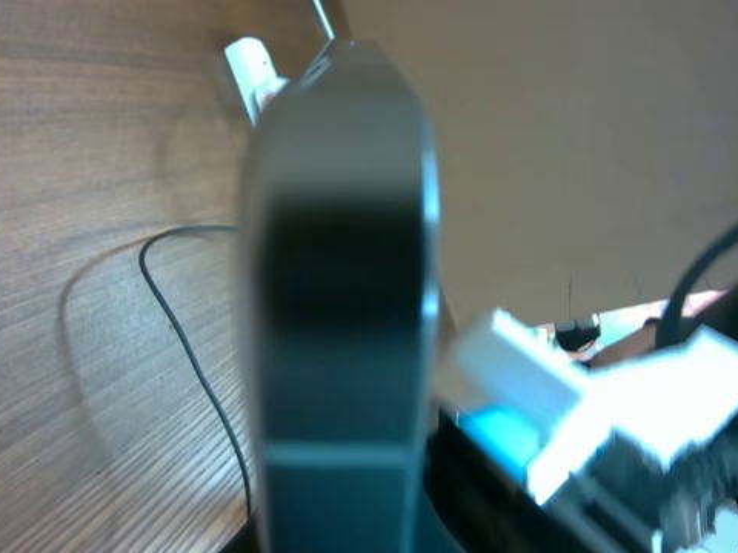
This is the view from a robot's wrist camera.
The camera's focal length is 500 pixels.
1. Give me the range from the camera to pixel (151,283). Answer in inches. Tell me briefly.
Close to 15.5 inches.
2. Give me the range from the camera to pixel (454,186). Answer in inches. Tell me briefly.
Close to 35.7 inches.
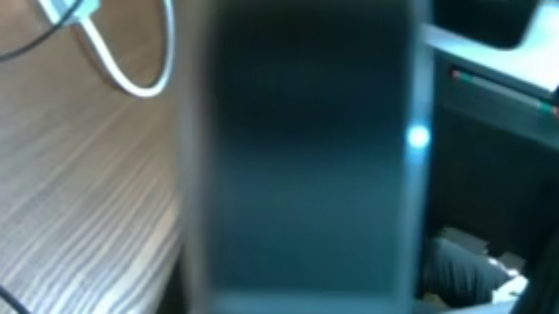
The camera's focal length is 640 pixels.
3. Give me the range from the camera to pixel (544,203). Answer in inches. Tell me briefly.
Close to 6.4 inches.
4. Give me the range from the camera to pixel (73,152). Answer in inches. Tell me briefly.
Close to 21.0 inches.
